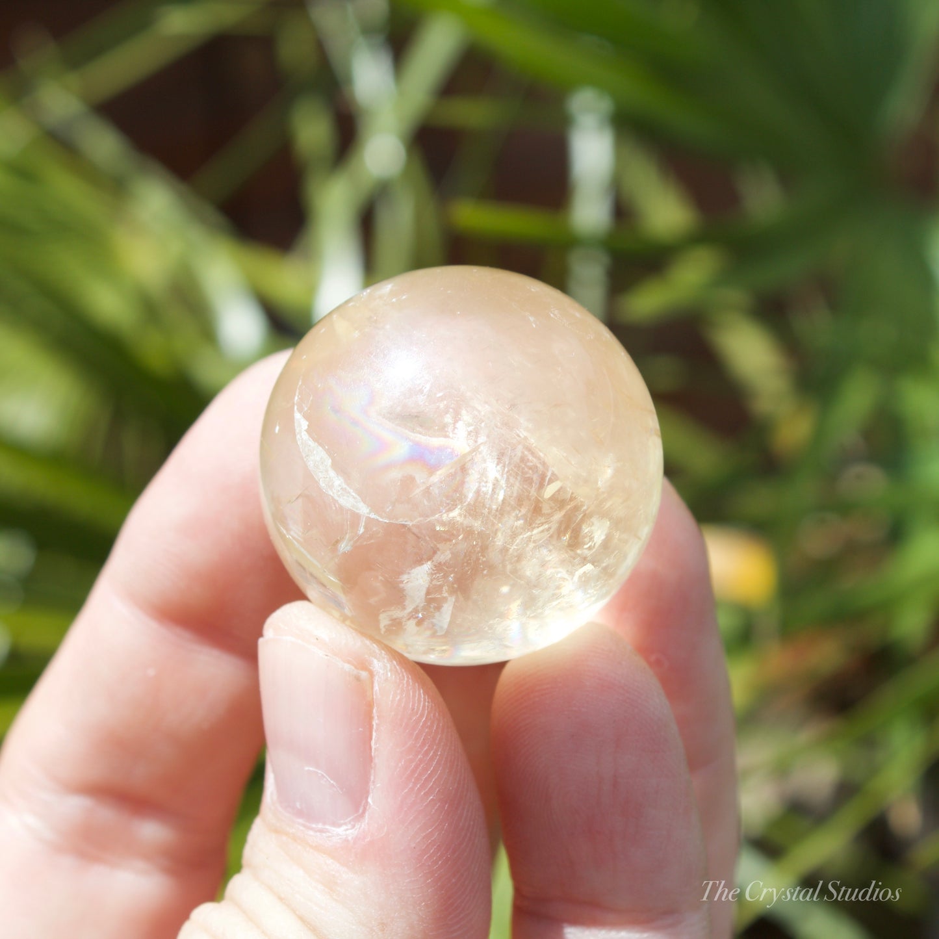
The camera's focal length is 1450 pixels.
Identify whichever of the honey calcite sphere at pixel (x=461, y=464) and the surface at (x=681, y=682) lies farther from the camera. surface at (x=681, y=682)
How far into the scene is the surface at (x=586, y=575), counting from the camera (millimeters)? 118
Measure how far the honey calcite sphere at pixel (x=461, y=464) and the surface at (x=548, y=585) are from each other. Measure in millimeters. 13
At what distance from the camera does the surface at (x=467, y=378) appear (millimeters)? 114
